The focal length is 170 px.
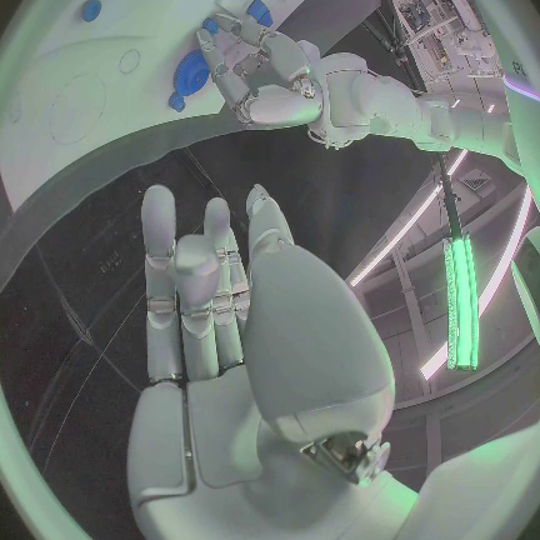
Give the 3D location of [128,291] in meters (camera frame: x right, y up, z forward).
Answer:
(-0.567, -0.076, 0.537)

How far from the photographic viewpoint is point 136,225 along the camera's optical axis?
1.874 feet

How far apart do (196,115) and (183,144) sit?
66mm

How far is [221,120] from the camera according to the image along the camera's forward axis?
1.193 feet

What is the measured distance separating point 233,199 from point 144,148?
26.94 inches

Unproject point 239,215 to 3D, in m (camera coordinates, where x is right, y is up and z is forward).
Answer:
(-0.173, 0.244, 0.922)

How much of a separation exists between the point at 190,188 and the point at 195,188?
29mm

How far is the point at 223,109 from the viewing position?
12.71 inches

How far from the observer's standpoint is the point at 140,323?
57.0 centimetres

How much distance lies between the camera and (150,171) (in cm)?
60.0

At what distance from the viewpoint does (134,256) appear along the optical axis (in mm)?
562

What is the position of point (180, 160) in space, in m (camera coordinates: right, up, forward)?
(-0.458, 0.440, 0.718)

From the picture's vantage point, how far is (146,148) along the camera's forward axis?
0.21m

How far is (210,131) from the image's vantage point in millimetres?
364

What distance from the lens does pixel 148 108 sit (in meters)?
0.15
